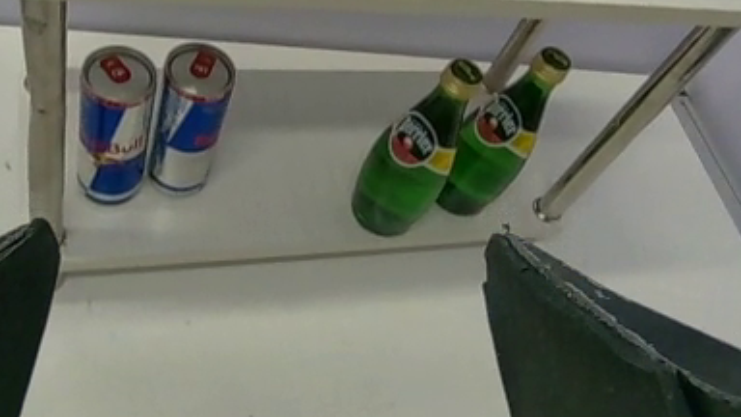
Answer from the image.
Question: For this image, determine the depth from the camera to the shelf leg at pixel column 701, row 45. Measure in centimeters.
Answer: 54.6 cm

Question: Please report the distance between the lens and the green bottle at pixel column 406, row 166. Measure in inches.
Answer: 23.1 in

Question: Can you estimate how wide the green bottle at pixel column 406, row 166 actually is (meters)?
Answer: 0.055 m

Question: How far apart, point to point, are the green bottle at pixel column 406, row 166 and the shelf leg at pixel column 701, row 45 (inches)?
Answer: 9.1 in

